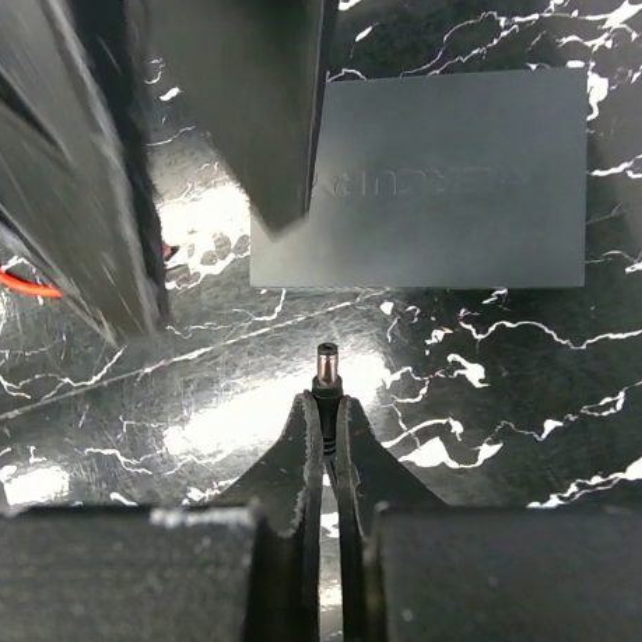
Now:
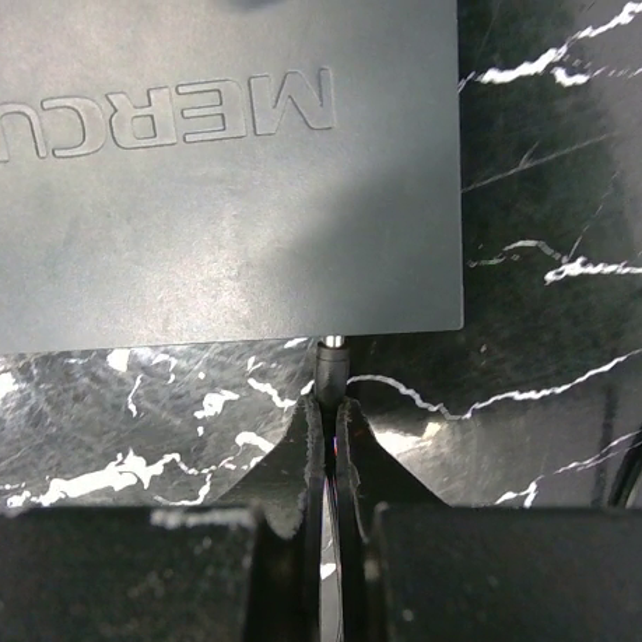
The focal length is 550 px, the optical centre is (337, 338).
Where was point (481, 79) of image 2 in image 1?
[592, 173]
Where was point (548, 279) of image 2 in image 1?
[627, 270]
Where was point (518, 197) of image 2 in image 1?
[610, 229]
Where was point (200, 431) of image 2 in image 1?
[427, 352]
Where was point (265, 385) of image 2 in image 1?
[469, 325]
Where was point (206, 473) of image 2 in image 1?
[426, 380]
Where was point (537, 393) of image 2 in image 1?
[623, 335]
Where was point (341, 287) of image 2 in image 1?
[532, 253]
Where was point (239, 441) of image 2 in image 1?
[449, 359]
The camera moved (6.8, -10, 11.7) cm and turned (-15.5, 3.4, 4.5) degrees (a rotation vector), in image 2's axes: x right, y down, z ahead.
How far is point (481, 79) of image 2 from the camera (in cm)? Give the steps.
In image 1: (592, 173)
Lens distortion: small
Corrected for the turn = (592, 173) rotated by (15.5, -3.4, -4.5) degrees = (563, -23)
Disparity in y = -23 - 79 = -102 px
Pixels from centre = -23 - 338 = -361 px
Depth = (focal length * move down - pixels from centre * move ahead) / disparity = (550 * (-10) - (-361) * 11.7) / (-102) = (-5500 - (-4223.7)) / (-102) = -1276.3 / (-102) = 12.5 cm
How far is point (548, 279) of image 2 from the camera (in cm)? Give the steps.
In image 1: (627, 270)
Lens distortion: small
Corrected for the turn = (627, 270) rotated by (15.5, -3.4, -4.5) degrees = (595, 91)
Disparity in y = 91 - 279 = -188 px
Pixels from centre = 91 - 338 = -247 px
Depth = (focal length * move down - pixels from centre * move ahead) / disparity = (550 * (-10) - (-247) * 11.7) / (-188) = (-5500 - (-2889.9)) / (-188) = -2610.1 / (-188) = 13.9 cm
